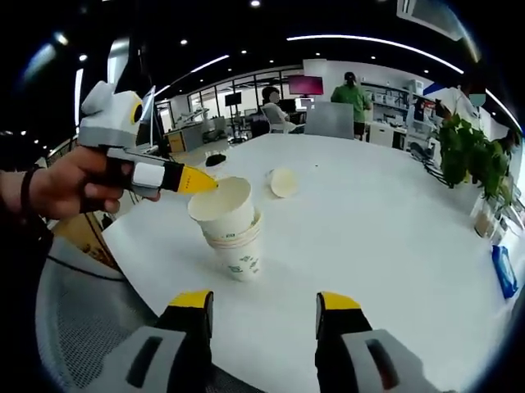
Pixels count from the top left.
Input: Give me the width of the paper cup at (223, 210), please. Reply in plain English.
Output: 2 inches or so.
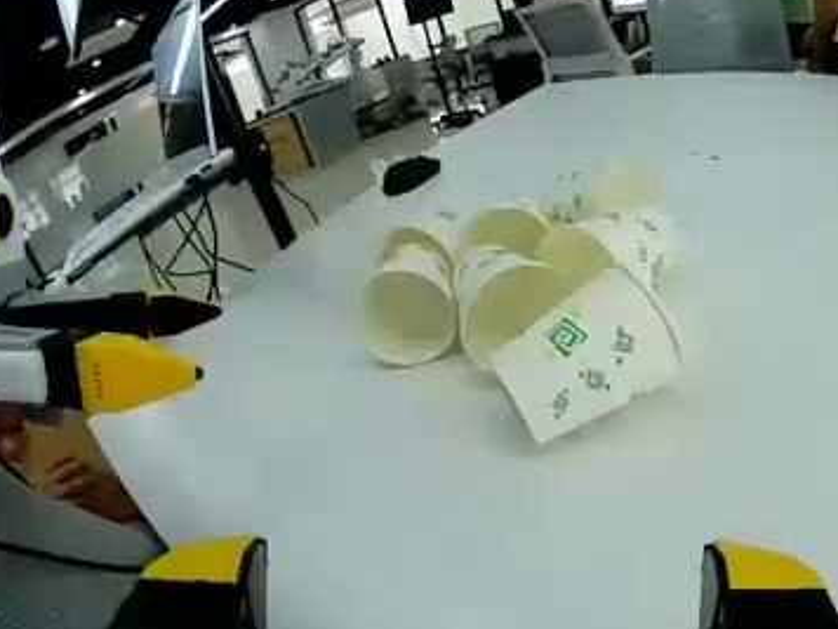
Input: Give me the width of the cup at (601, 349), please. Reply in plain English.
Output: 2 inches or so.
